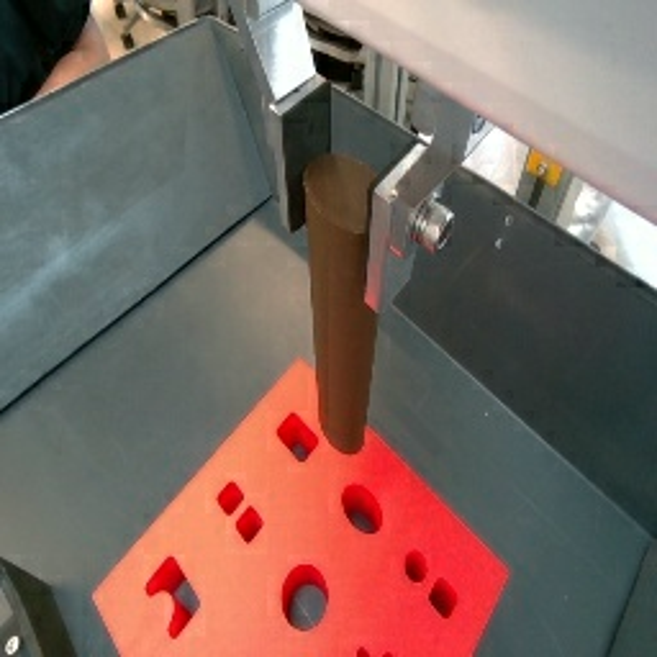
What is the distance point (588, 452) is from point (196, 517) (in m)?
0.36

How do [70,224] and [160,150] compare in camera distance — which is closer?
[70,224]

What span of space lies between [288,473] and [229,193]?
1.108 ft

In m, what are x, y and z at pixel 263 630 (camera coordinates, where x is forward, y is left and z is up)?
(0.289, 0.042, -0.165)

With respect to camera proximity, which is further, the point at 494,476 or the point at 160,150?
the point at 160,150

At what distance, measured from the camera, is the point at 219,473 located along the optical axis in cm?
34.7

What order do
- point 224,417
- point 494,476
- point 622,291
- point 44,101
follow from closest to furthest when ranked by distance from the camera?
1. point 622,291
2. point 494,476
3. point 224,417
4. point 44,101

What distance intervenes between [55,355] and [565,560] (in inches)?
21.74

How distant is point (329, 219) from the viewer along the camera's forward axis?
0.13m

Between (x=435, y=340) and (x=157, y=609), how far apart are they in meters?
0.34

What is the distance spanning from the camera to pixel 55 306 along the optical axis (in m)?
0.46

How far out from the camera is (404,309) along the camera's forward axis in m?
0.49

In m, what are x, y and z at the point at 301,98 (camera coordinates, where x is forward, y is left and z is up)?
(0.130, 0.006, 0.056)

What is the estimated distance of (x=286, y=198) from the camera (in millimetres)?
145

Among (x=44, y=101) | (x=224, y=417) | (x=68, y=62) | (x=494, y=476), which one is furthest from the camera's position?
(x=68, y=62)

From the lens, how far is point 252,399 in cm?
43.7

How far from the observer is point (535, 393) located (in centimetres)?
39.8

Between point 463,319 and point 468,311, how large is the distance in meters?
0.01

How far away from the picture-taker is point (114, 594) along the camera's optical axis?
30.3 centimetres

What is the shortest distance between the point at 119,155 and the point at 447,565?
1.637ft

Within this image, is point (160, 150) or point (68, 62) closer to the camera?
point (160, 150)

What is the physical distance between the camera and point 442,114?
10.1cm

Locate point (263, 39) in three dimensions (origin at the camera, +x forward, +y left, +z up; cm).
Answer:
(11.9, 1.7, 6.5)
